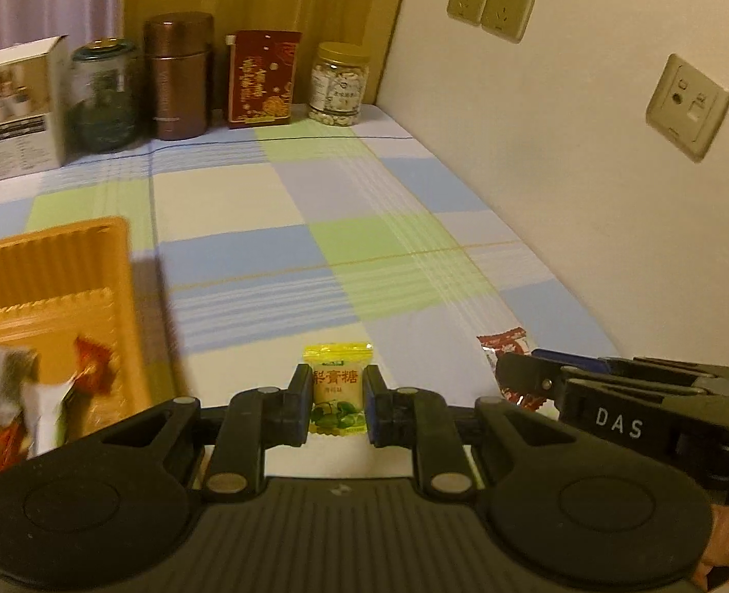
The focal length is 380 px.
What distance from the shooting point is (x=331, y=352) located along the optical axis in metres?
0.158

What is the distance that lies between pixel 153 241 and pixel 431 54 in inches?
21.63

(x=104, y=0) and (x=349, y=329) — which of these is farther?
(x=104, y=0)

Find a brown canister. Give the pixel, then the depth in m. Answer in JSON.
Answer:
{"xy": [179, 74], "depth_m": 0.442}

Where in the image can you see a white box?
[21, 108]

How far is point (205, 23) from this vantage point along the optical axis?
41.1 centimetres

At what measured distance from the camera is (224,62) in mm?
518

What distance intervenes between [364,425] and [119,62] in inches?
21.81

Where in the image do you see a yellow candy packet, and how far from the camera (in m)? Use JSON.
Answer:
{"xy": [338, 388], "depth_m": 0.149}

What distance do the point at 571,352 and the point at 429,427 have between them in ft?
1.248

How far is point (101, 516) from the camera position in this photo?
0.142 feet

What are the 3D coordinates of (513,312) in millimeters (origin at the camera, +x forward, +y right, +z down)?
(414, 170, 19)

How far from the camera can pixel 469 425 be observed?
92 mm

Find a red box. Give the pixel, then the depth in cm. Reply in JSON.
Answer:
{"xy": [261, 77], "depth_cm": 51.3}

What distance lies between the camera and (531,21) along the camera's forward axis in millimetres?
389

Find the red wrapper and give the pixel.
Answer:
(504, 346)

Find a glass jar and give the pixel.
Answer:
(104, 95)

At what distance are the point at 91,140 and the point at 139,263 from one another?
27.5 centimetres

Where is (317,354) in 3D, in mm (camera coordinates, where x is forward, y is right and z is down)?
(156, -19, 24)

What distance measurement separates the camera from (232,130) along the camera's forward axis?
0.558 m

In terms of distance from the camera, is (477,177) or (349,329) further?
(477,177)

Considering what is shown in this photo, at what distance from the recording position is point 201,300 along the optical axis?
331 millimetres

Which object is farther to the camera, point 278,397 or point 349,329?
point 349,329
